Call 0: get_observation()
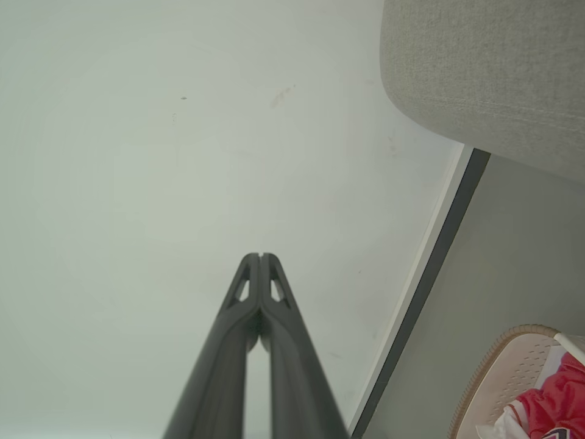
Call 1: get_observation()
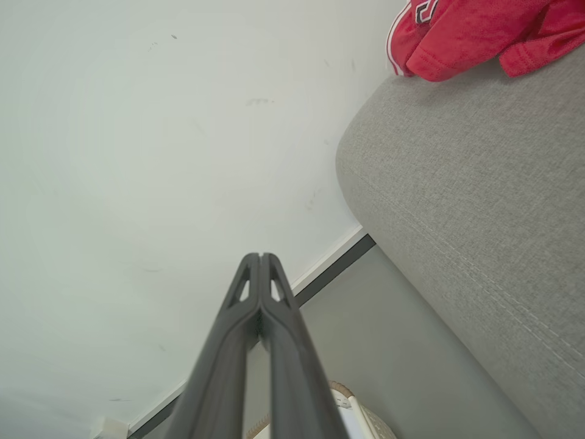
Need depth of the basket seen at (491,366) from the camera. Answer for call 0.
Around 15.3 inches.
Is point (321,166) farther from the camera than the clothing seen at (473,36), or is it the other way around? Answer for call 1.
Point (321,166).
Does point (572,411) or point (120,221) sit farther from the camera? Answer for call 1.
Point (120,221).
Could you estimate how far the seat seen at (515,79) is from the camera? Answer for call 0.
Around 7.9 inches.
